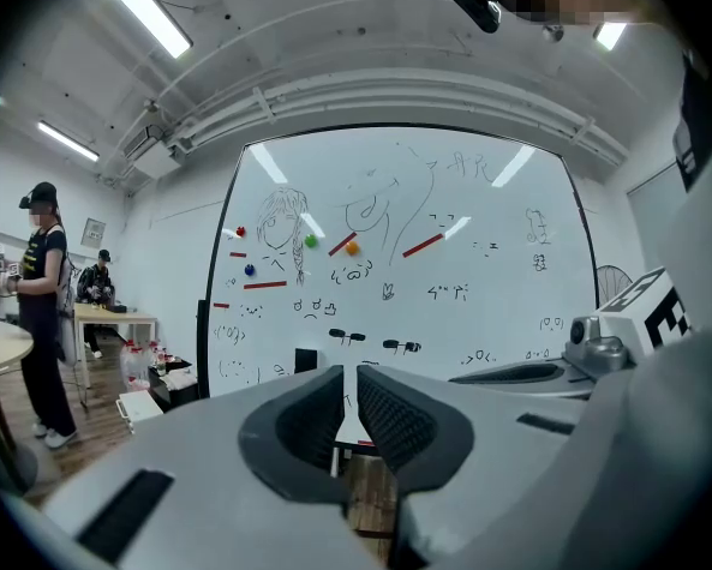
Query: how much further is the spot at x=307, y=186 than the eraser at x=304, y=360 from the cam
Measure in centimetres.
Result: The spot at x=307, y=186 sits 6.3 cm further back.
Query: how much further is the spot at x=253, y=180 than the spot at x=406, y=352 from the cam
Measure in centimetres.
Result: The spot at x=253, y=180 sits 10.3 cm further back.
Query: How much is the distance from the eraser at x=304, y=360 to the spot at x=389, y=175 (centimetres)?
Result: 49.9 cm or so.
